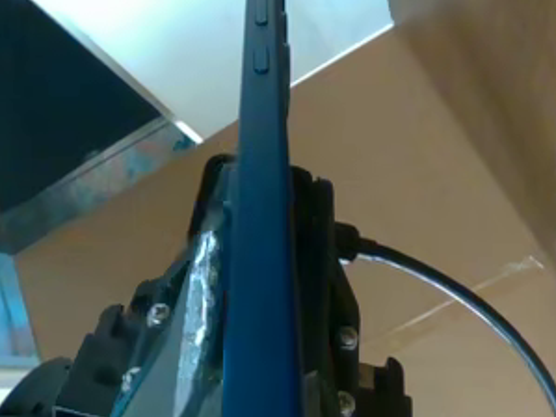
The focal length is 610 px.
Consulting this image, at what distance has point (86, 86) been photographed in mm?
904

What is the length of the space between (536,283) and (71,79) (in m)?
0.702

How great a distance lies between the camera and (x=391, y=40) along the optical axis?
918 millimetres

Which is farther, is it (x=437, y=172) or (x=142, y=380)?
(x=437, y=172)

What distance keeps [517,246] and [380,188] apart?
0.659 ft

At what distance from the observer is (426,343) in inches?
31.84

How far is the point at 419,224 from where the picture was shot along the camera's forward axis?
2.770ft

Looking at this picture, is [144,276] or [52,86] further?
[144,276]

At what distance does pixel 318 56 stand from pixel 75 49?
364 mm

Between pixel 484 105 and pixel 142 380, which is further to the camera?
pixel 484 105

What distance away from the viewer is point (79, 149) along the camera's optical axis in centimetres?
103.7

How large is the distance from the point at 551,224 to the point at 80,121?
71.0 centimetres

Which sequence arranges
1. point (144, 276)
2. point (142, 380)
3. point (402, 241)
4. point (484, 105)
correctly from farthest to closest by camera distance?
point (144, 276) → point (402, 241) → point (484, 105) → point (142, 380)

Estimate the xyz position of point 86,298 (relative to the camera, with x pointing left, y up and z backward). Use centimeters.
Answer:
(32.6, -15.3, -103.6)

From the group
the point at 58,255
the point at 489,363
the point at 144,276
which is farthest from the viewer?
the point at 58,255

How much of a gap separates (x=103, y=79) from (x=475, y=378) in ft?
2.196

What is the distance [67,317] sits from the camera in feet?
3.423

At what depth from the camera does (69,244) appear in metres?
1.078

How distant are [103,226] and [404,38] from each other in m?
0.594

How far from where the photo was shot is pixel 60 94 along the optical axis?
2.938ft

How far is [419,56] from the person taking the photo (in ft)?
2.873

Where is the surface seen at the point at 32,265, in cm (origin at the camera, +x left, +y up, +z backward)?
(44.6, -10.2, -110.2)

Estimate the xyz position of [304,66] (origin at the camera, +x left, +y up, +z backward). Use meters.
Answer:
(-0.041, 0.227, -0.951)
